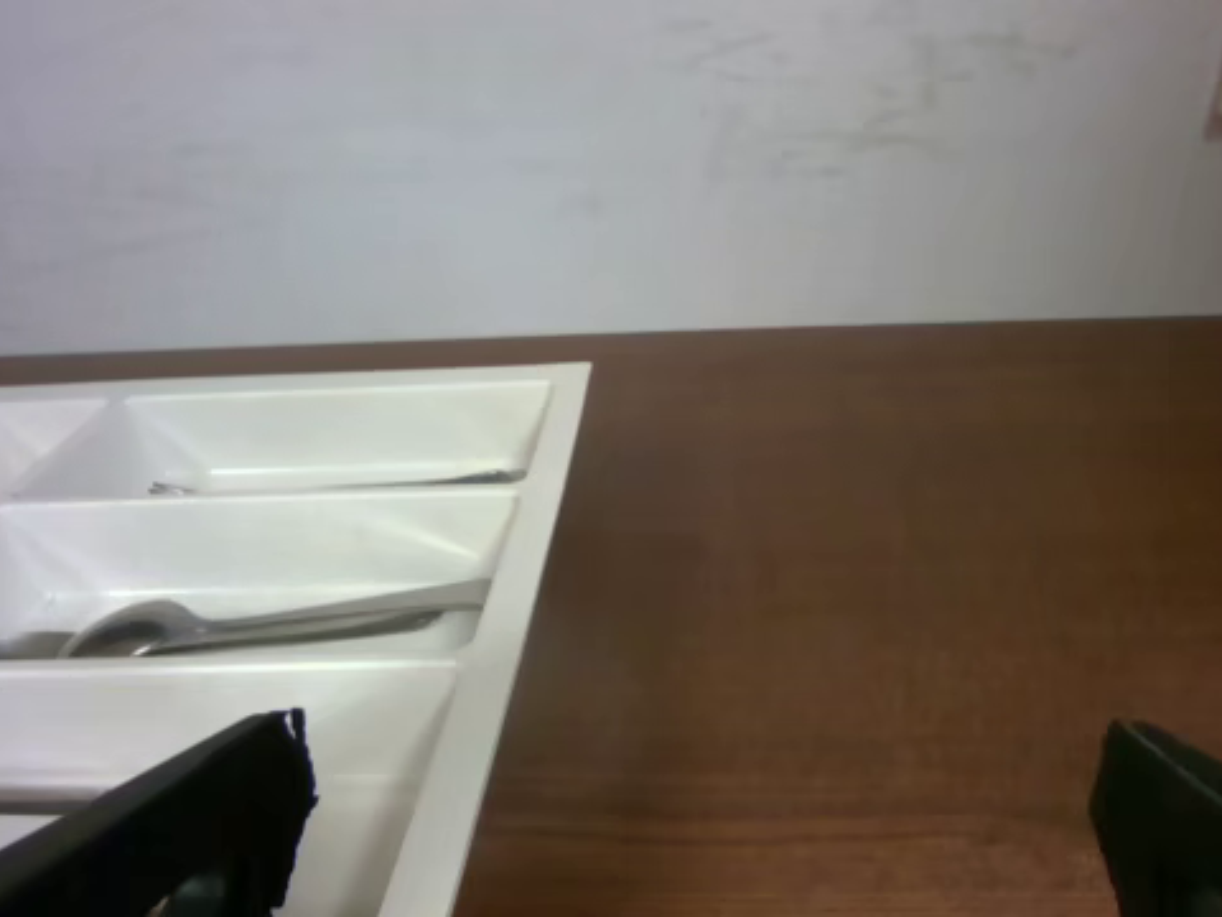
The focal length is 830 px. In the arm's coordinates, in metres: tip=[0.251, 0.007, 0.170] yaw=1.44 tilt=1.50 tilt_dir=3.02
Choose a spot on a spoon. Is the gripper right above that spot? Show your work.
Spoon: pixel (154, 627)
Going straight down, the gripper lands: below the picture
Offset right in the picture ≈ -0.258 m
Offset up in the picture ≈ 0.214 m
Picture right, in the arm's axes = (cos(yaw), sin(yaw)) = (cos(1.44), sin(1.44)) = (0.130, 0.991)
Picture up, in the arm's axes = (-sin(yaw), cos(yaw)) = (-0.991, 0.130)
Move = offset right × picture right + offset up × picture up = -0.258 × (0.130, 0.991) + 0.214 × (-0.991, 0.130) = (-0.246, -0.228) m
Target = tip + move = (0.251, 0.007) + (-0.246, -0.228) = (0.005, -0.221) m
Distance to move = √((-0.246)² + (-0.228)²) = 0.335 m
Lined up (within 0.02 m)? 0.335 ≥ 0.02, so no
